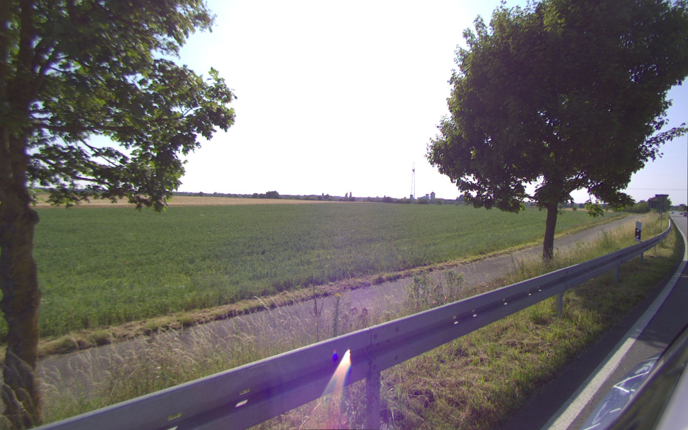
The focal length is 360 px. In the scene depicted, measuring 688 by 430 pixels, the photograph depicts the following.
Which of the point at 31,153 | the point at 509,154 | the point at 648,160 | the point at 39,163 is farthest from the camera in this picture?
the point at 648,160

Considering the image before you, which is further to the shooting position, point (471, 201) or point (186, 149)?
point (471, 201)

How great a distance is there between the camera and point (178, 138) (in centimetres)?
376

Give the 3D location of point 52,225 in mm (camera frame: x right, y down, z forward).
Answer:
(-23898, 1181, 29663)

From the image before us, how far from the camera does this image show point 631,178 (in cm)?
1260

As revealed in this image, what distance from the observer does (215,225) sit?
34815 mm

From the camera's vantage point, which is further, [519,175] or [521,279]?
[519,175]

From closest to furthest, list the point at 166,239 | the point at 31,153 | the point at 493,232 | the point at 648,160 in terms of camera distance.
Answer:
the point at 31,153, the point at 648,160, the point at 166,239, the point at 493,232

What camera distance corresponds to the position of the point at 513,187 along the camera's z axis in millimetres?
14571

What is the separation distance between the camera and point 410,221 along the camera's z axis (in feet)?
144

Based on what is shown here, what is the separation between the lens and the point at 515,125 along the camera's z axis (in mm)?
10514

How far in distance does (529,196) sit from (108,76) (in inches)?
582

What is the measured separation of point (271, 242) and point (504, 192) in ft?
46.8

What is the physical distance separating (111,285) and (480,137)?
532 inches

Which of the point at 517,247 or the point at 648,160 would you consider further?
the point at 517,247

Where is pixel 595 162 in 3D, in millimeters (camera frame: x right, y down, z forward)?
(7710, -1417, 10704)

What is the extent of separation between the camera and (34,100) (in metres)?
3.21

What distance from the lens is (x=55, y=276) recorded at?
1255 cm

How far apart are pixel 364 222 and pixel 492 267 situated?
24.6 meters

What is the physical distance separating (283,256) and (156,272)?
6.18 meters

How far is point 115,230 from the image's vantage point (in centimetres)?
2773

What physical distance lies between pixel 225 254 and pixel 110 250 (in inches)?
226

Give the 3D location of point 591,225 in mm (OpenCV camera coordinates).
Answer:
(30628, 1710, 43231)
